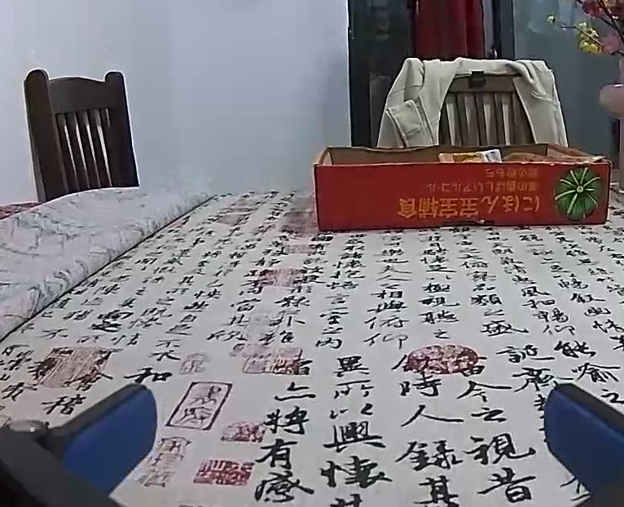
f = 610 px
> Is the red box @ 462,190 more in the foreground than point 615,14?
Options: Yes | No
Yes
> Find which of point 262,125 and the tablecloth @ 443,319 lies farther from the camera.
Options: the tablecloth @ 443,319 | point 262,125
point 262,125
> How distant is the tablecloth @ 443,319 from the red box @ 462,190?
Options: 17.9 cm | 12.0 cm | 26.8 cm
26.8 cm
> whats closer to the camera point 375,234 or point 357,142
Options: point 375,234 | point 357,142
point 375,234
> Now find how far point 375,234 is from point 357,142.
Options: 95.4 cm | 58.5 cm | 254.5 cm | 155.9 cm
155.9 cm
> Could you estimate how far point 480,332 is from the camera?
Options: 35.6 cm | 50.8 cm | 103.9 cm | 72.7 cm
35.6 cm
